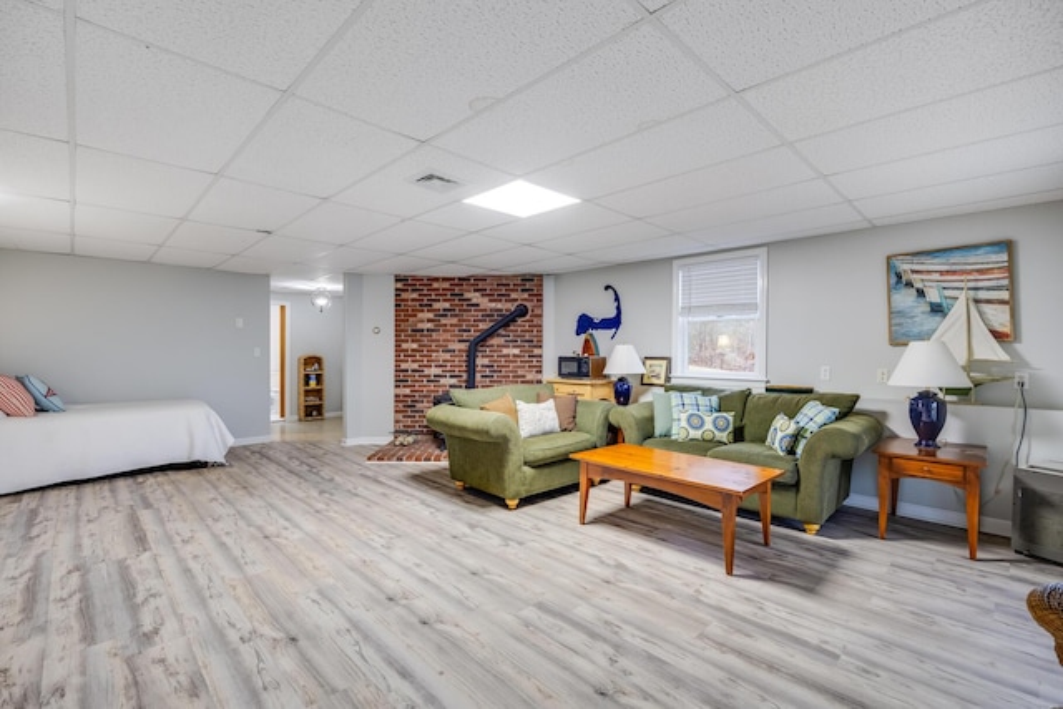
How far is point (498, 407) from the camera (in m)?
4.50
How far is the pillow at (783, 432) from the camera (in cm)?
362.3
